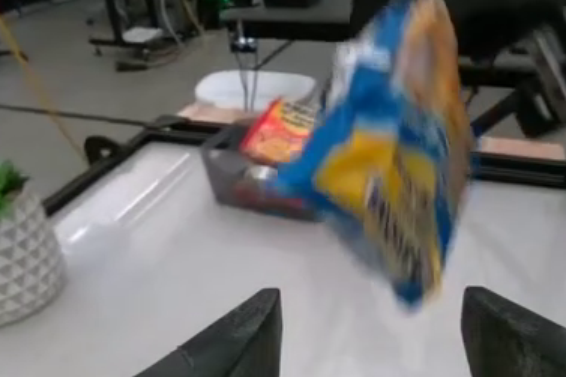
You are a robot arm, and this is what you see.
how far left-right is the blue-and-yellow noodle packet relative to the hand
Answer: 0.8 cm to the right
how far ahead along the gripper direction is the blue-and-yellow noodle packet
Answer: 8.9 cm
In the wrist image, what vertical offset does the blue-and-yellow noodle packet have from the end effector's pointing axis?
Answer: 1.2 cm up
